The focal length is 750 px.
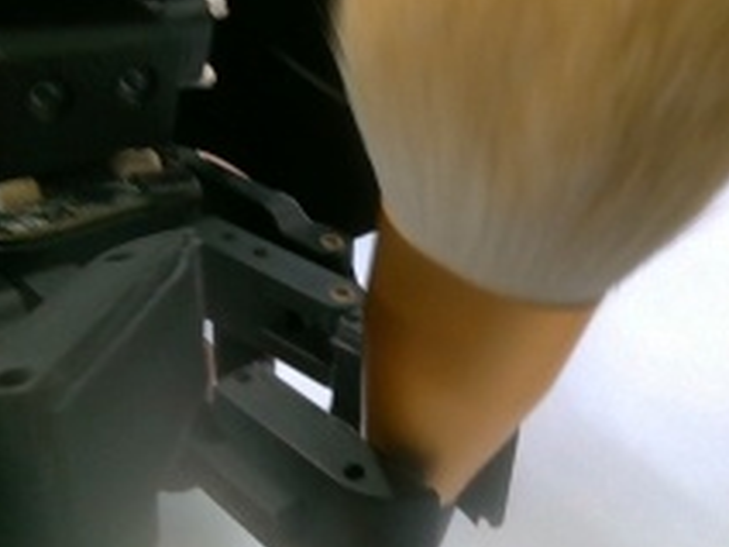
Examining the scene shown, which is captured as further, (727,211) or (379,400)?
(727,211)

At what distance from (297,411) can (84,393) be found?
0.083 ft

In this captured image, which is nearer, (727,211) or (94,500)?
(94,500)

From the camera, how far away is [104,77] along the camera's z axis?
0.152m

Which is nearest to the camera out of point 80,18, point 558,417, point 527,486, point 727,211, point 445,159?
point 445,159

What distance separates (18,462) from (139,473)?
0.020 m

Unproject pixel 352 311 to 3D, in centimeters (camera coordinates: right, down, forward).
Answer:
(-0.2, 0.7, 14.9)

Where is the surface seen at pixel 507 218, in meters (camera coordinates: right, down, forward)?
(0.012, -0.005, 0.060)

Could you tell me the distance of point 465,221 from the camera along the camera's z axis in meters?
0.064

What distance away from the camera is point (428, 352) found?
0.079 meters

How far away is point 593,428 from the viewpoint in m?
0.312

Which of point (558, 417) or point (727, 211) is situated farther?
point (727, 211)

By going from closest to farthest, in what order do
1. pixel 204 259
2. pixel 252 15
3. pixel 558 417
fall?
pixel 204 259 → pixel 558 417 → pixel 252 15

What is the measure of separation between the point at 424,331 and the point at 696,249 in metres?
0.375

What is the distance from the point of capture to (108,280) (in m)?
0.103

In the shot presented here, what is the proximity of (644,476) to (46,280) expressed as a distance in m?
0.234

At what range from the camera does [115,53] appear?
0.491ft

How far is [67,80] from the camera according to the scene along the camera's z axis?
0.472 feet

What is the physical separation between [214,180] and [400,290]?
116 mm

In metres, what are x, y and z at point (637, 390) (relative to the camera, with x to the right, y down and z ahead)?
(0.121, 0.052, 0.323)

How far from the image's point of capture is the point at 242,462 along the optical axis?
0.317ft

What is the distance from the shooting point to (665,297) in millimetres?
374

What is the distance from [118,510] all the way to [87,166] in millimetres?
94
